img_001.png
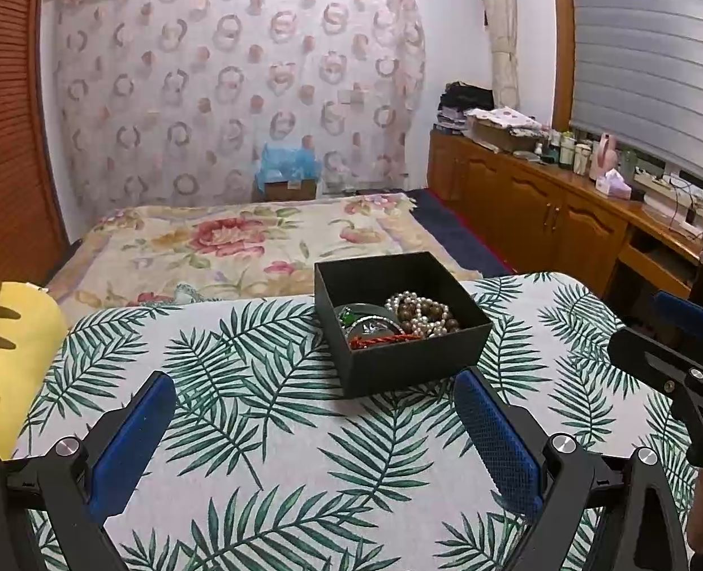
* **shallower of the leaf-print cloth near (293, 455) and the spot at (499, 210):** leaf-print cloth near (293, 455)
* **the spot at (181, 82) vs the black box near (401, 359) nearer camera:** black box near (401, 359)
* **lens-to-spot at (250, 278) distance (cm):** 91.7
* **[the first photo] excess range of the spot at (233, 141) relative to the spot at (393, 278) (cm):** 147.6
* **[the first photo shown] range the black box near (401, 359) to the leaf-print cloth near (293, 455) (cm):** 10.8
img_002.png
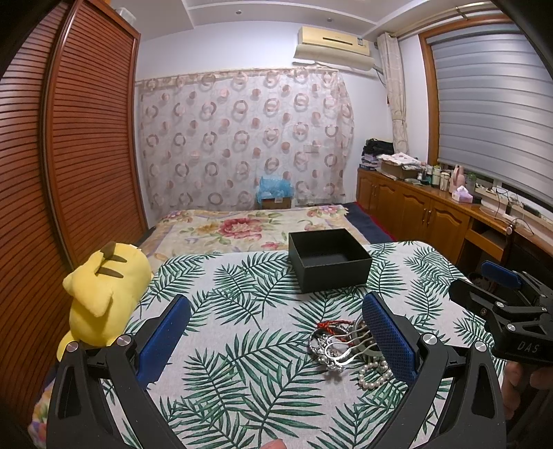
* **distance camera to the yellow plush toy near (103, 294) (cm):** 40.7
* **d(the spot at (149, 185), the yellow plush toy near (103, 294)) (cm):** 195.4
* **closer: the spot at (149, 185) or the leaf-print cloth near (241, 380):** leaf-print cloth near (241, 380)
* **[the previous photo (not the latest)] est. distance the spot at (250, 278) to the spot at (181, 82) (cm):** 145.8
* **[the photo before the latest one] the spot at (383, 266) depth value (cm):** 36.2
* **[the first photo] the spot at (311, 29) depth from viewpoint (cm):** 162.3
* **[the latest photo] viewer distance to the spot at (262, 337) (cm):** 27.1
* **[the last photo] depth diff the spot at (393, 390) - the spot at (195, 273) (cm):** -23.4
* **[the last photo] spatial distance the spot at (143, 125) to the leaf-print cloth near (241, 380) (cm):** 240.6
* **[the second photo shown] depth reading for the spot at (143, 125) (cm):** 169.6
